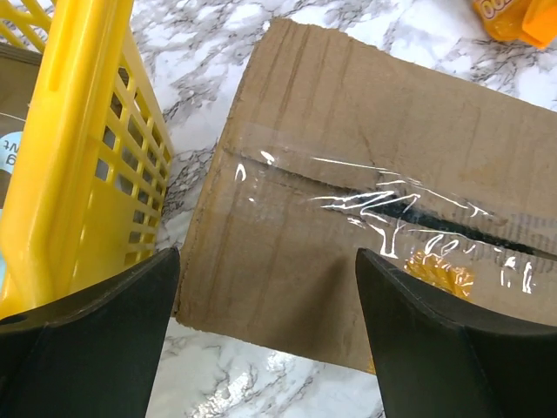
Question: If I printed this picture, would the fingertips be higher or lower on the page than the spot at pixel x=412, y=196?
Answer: lower

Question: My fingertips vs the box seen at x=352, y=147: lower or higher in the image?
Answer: lower

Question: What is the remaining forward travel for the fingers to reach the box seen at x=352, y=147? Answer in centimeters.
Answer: 5.0 cm

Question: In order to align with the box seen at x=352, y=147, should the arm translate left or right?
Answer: right

